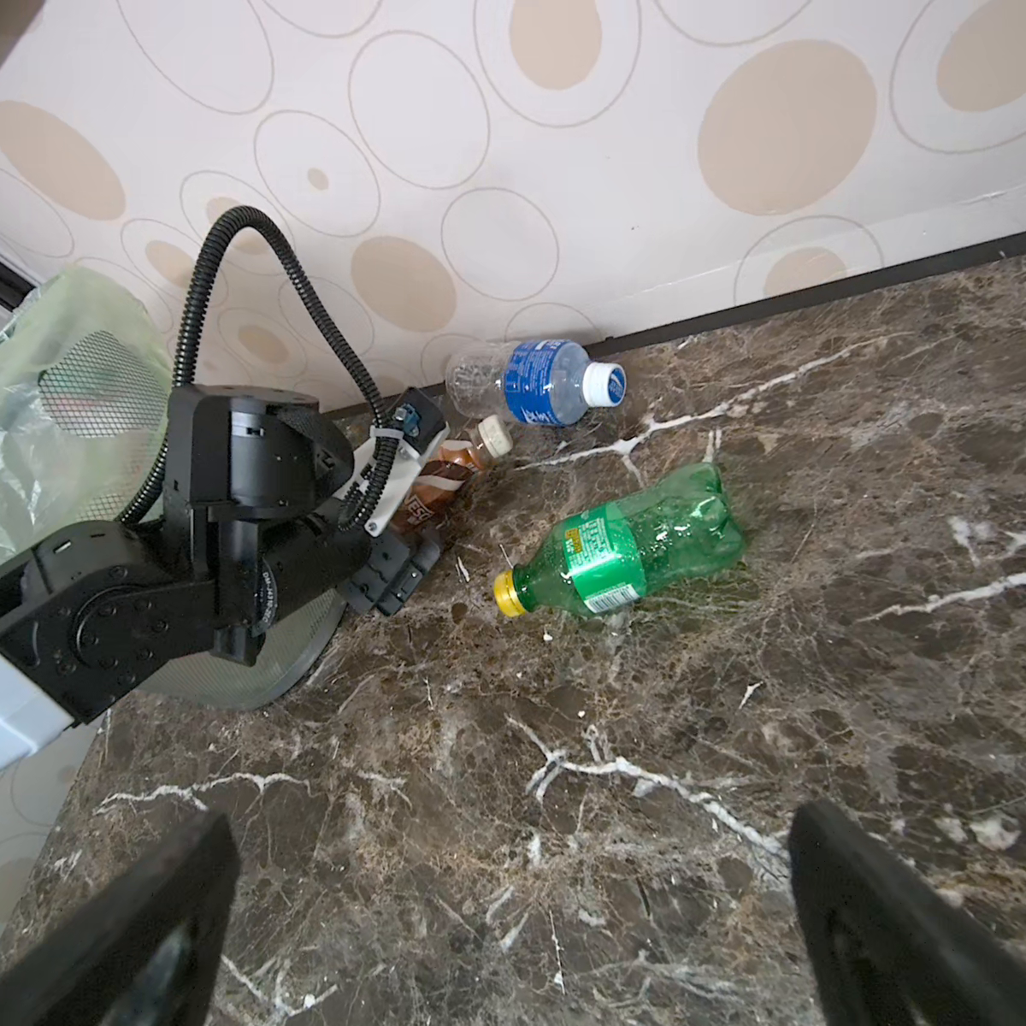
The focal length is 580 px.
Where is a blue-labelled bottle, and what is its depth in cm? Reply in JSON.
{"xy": [539, 382], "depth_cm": 44.1}
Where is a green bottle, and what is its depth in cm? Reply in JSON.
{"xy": [663, 536], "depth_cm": 33.0}
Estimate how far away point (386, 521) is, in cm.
39.4
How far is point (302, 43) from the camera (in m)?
0.389
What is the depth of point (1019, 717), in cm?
25.7
